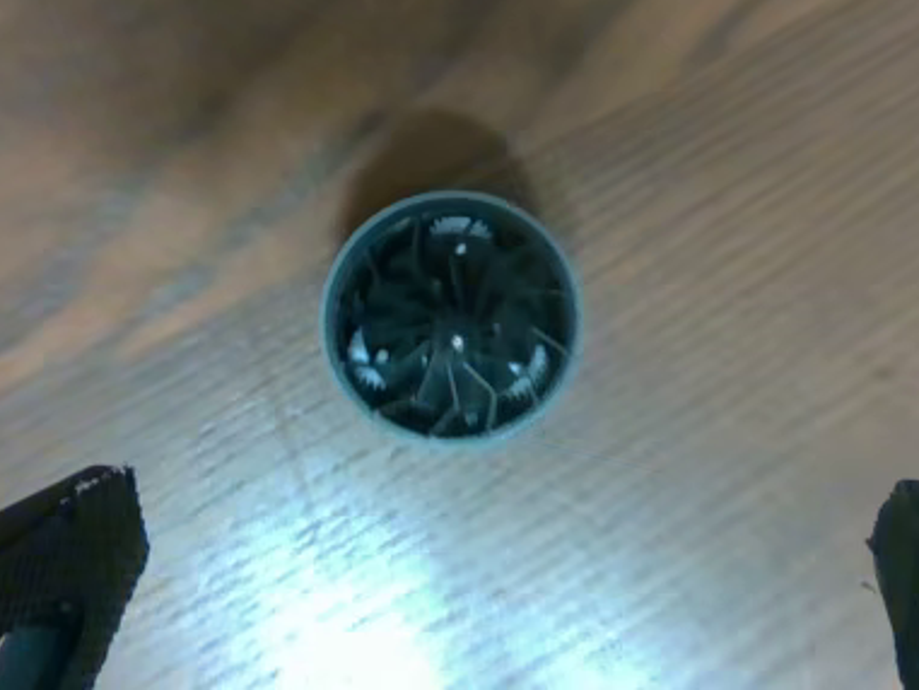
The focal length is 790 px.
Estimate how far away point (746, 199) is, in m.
0.179
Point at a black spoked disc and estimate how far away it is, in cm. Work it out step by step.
Pixel: (449, 295)
Edge pixels: (324, 316), (577, 316)
Size in the image = 577 − 324 = 253 px
Physical size ≈ 4.9 cm
Distance = focal length × physical size ÷ size in the image = 790 × 4.9 ÷ 253 = 15.3 cm
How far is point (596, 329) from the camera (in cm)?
17.8
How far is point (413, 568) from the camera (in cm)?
17.9
